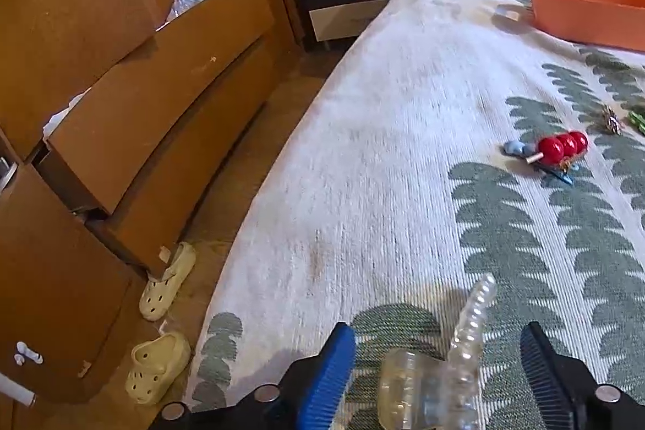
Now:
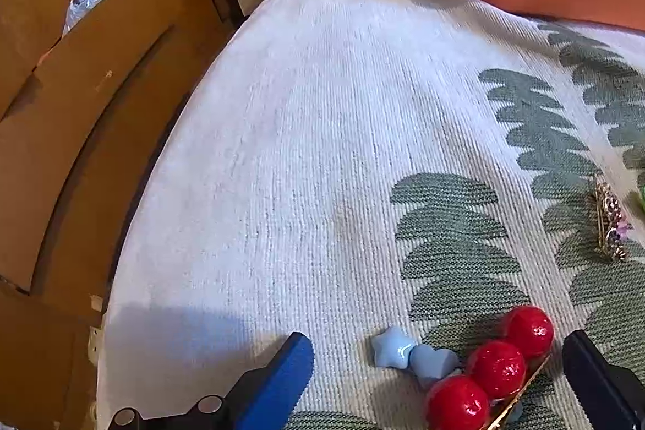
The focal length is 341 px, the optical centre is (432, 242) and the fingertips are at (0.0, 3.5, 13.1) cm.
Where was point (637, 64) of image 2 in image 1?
[630, 63]
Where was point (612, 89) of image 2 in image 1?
[615, 77]
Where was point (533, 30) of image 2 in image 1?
[571, 47]
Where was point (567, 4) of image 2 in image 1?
[593, 34]
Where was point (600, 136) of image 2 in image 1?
[608, 97]
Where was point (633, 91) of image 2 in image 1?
[627, 77]
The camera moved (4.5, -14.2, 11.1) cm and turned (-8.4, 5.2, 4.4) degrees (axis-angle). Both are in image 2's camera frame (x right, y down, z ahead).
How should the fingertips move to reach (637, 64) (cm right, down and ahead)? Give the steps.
Match in image 1: (630, 63)
Lens distortion: too large to triangulate
Depth ~ 16.7 cm
Right of the camera ~ 13.1 cm
Down from the camera ~ -11.3 cm
Offset = (right, down, depth) - fingertips = (13.1, -11.3, 16.7) - (0.0, 3.5, 13.1) = (13.1, -14.8, 3.6) cm
Is that point where the fingertips would close? no
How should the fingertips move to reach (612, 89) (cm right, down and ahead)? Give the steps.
Match in image 1: (615, 77)
Lens distortion: too large to triangulate
Depth ~ 17.7 cm
Right of the camera ~ 11.3 cm
Down from the camera ~ -9.6 cm
Offset = (right, down, depth) - fingertips = (11.3, -9.6, 17.7) - (0.0, 3.5, 13.1) = (11.3, -13.1, 4.6) cm
Is that point where the fingertips would close? no
